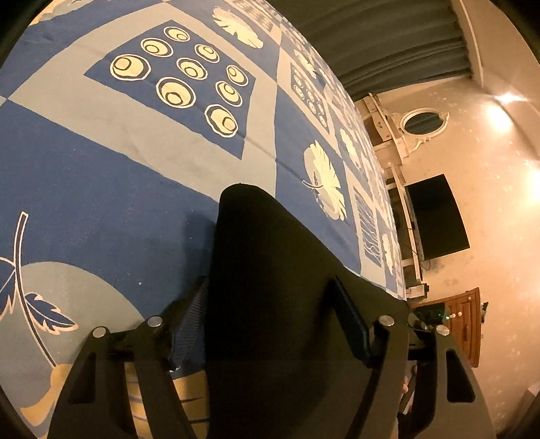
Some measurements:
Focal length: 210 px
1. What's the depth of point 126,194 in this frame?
I'd say 0.3 feet.
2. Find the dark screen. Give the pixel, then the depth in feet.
437,215, 4.9 feet
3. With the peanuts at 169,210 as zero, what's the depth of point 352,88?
I don't see the peanuts anywhere in the frame.
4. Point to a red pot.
I can't see the red pot here.
